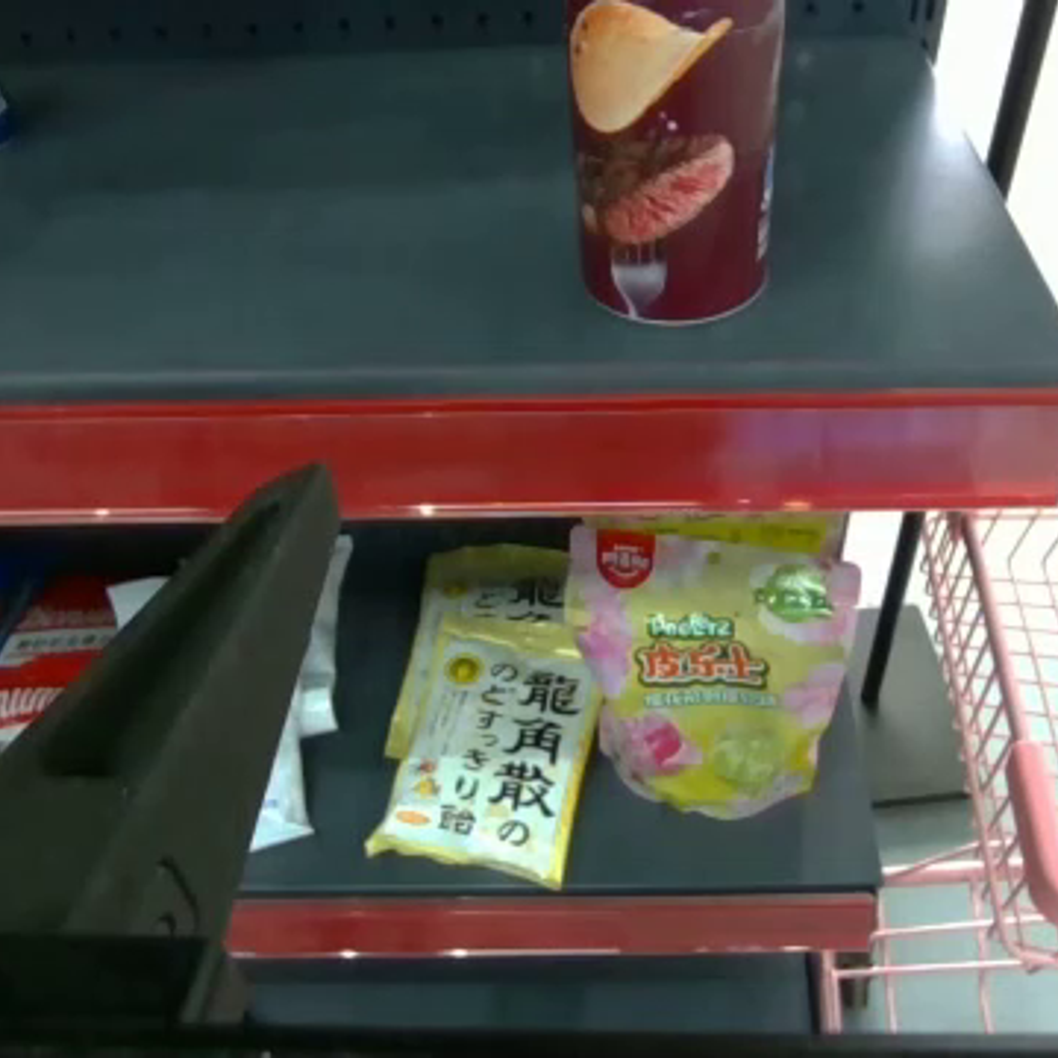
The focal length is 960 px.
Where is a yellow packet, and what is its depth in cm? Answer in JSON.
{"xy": [501, 739], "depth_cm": 66.5}
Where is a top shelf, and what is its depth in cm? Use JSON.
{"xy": [339, 265], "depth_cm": 35.9}
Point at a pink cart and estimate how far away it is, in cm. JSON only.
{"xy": [1047, 850], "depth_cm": 41.3}
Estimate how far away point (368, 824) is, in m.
0.650
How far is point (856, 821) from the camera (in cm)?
64.5
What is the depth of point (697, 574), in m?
0.559
